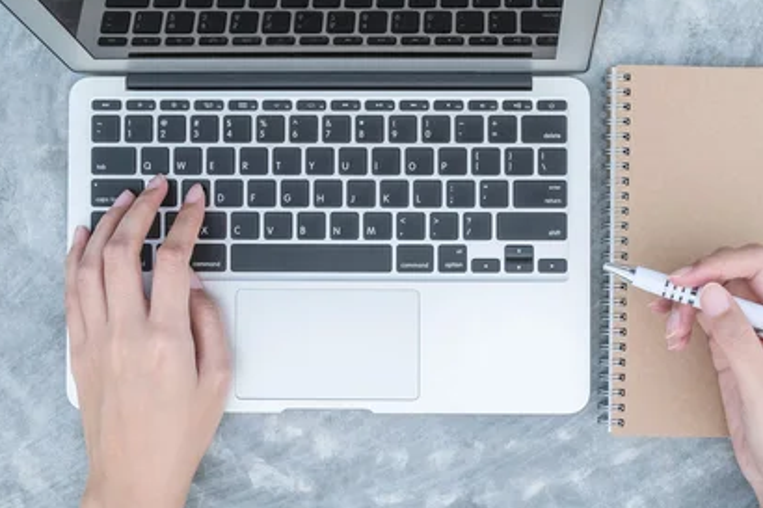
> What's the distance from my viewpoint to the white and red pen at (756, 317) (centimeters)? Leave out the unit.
64.3
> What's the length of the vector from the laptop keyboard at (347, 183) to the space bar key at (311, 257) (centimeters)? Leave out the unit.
4.4
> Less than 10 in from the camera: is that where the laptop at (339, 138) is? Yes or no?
no
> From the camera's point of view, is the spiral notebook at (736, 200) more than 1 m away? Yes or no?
no
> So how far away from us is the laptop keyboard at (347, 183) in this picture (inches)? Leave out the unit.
26.6
